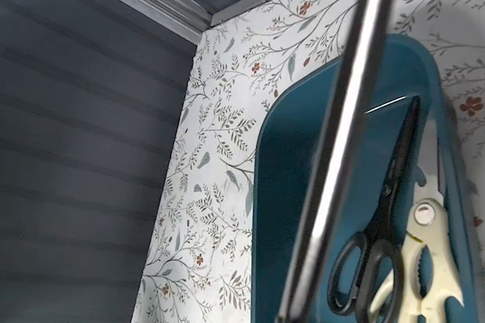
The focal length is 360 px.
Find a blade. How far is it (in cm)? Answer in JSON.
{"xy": [430, 168], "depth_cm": 25.9}
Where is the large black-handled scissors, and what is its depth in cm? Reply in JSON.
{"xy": [373, 241], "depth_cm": 28.1}
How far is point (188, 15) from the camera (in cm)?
63.5
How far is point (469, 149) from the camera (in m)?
0.251
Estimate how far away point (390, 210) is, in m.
0.274
